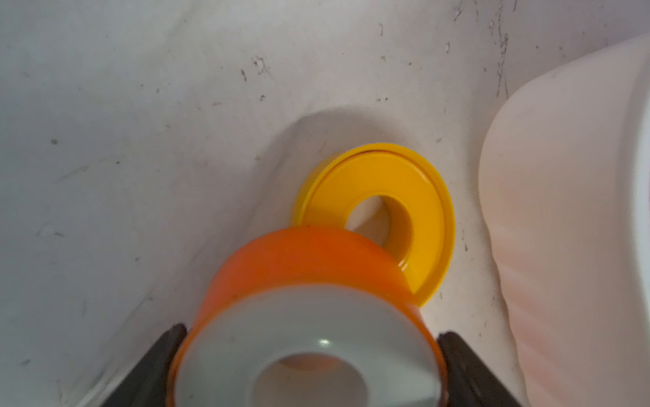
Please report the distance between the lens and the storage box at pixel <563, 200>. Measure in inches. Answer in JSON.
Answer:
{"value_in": 3.6}
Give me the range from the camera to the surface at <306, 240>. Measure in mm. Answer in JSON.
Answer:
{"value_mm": 92}
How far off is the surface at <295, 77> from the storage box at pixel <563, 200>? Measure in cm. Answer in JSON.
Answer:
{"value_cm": 8.9}
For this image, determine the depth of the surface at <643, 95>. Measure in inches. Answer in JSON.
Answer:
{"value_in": 2.8}
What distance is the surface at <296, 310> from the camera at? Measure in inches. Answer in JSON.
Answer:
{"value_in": 3.0}
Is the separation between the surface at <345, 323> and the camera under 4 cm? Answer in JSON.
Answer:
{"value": false}
